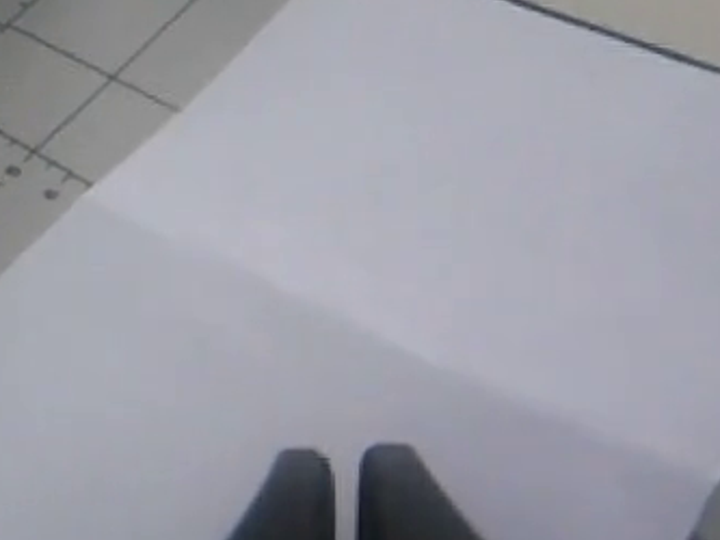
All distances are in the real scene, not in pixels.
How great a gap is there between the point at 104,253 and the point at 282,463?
0.212ft

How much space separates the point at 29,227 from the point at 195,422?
0.167 ft

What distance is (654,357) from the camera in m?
0.14

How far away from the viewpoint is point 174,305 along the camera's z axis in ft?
0.52

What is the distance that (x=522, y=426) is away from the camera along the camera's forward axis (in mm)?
136

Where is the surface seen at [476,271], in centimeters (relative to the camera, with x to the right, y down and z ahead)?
(1.7, 0.0, 15.2)

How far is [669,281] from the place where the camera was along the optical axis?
14.5 centimetres

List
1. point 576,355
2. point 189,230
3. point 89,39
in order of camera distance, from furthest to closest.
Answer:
point 89,39
point 189,230
point 576,355

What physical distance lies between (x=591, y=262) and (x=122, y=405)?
70 mm

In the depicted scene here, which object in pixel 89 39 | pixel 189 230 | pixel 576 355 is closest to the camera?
pixel 576 355

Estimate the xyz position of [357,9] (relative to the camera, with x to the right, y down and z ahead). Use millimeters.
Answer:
(0, -47, 189)

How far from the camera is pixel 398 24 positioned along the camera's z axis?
0.606 ft

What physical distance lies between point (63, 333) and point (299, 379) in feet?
0.13

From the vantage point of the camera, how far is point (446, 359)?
144 mm

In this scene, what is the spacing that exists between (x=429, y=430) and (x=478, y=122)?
5.5cm

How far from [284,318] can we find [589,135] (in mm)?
55

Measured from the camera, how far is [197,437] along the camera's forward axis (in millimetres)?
144

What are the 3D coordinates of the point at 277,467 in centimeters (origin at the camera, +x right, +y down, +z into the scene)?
(-0.9, 2.2, 11.5)

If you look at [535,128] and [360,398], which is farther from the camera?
[535,128]

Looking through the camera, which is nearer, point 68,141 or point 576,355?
point 576,355

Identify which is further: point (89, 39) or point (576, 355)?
point (89, 39)

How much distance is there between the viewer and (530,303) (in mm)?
147

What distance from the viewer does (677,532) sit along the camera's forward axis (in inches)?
4.95
